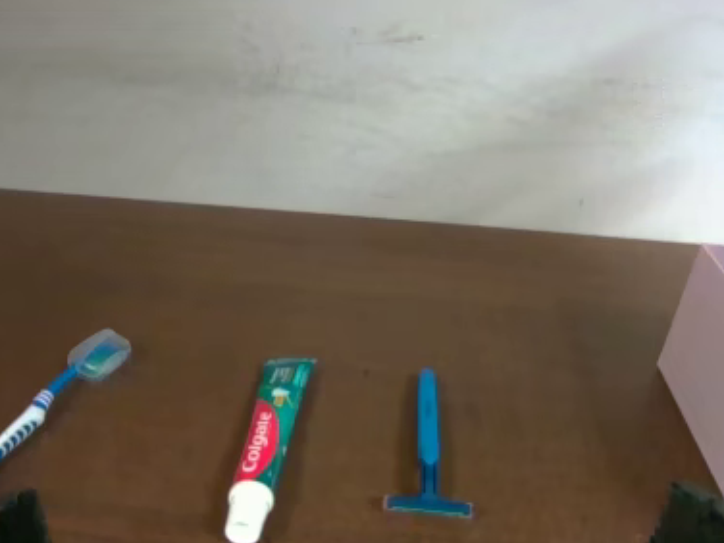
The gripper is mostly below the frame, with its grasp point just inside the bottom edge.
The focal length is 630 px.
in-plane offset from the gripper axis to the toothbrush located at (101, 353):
Left by 0.161 m / down by 0.131 m.
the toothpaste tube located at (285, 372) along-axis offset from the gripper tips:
0.251 m.
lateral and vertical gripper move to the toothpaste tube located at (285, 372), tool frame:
Left by 0.044 m / down by 0.136 m.
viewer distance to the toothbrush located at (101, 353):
0.391 m.
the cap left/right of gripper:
Left.
